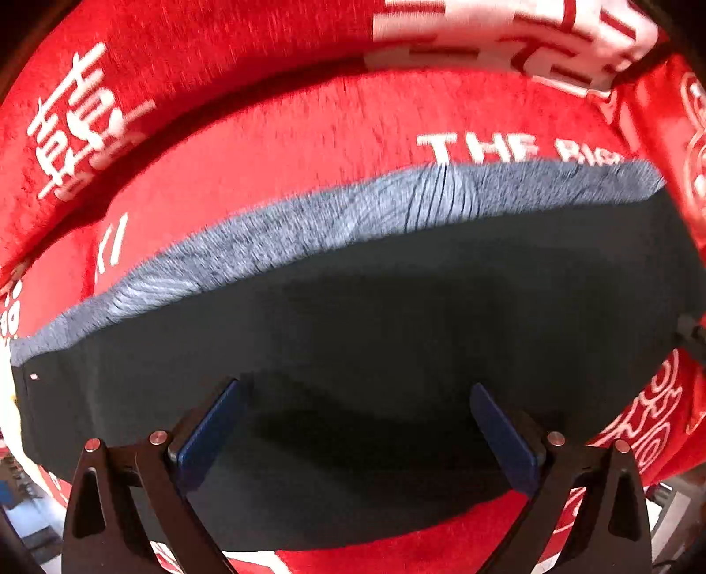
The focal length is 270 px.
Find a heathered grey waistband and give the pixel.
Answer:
(308, 230)

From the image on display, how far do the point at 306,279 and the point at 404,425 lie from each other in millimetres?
89

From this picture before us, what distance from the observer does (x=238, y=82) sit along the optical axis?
0.151 meters

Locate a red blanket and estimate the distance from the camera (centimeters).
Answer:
(264, 146), 16.6 centimeters

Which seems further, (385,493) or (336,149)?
(336,149)

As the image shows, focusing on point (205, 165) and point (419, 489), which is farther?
point (205, 165)

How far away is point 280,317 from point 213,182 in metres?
0.117

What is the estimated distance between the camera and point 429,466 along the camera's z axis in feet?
0.370

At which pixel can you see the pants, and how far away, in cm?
(397, 353), 13.1 cm

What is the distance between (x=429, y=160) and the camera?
0.149 meters

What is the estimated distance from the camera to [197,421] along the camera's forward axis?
0.077 metres

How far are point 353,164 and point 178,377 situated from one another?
170 mm

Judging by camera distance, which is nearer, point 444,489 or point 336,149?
point 444,489

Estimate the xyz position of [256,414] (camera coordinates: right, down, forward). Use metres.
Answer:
(-0.053, 0.061, 0.130)

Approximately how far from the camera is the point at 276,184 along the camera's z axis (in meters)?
0.157

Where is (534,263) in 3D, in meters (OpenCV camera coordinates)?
(0.106, -0.022, 0.135)

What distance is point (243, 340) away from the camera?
0.455 ft

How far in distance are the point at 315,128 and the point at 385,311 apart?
137 millimetres

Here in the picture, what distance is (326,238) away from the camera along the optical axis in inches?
5.61

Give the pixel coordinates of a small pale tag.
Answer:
(34, 377)

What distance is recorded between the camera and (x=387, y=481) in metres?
0.115
